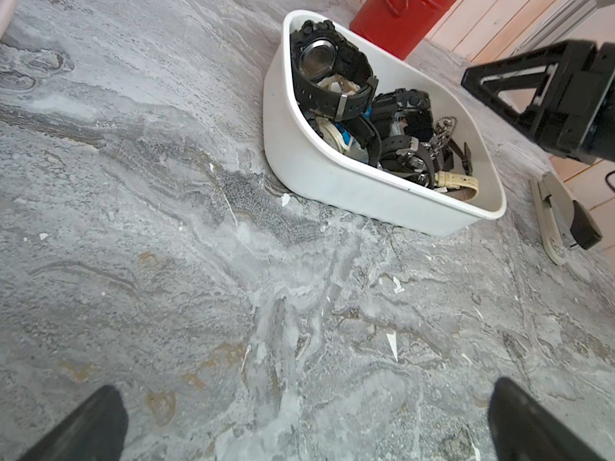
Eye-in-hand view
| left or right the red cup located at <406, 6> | Right |
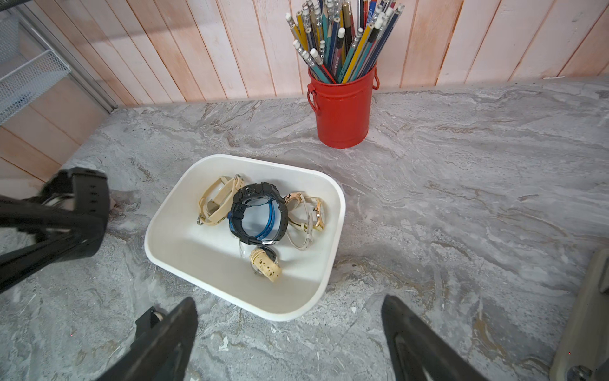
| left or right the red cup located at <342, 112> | Right |
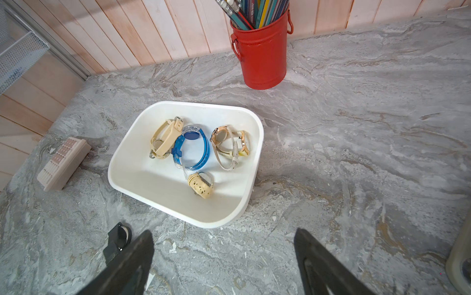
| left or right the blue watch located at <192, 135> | Left |
